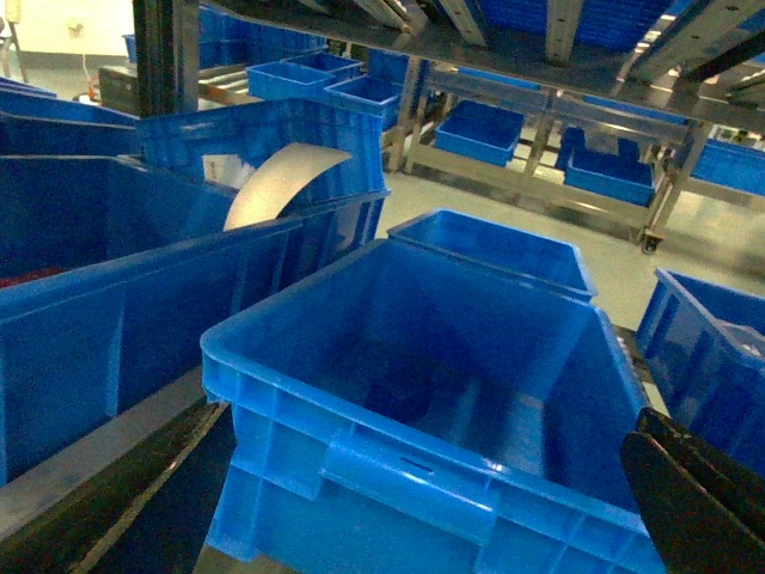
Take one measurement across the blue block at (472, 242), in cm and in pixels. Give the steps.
True span ≈ 32.1 cm
Edge pixels: (405, 223), (590, 276)
Span in pixels = sqrt((590 - 405)^2 + (276 - 223)^2) = 192 px
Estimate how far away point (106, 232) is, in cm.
77.5
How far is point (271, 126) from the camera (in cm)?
72.8
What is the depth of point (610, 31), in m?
0.717
